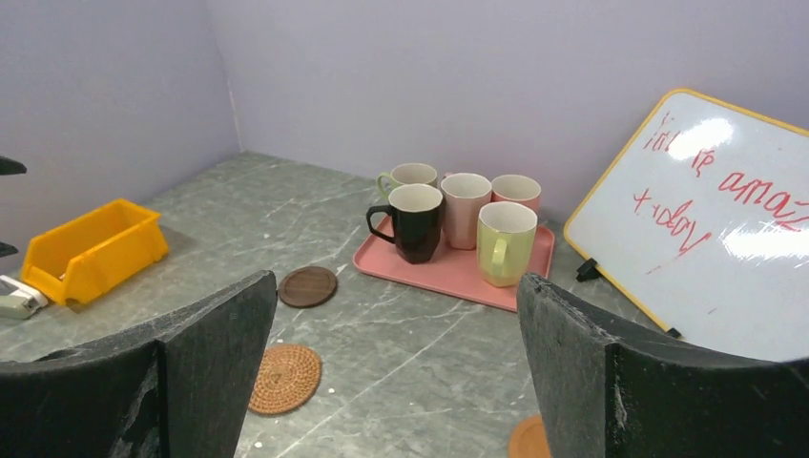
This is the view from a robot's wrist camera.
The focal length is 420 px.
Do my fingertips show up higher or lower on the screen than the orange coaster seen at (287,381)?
Higher.
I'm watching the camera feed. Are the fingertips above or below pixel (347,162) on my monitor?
Below.
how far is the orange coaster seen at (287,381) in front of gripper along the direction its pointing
98 millimetres.
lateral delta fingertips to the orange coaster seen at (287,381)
146 millimetres left.
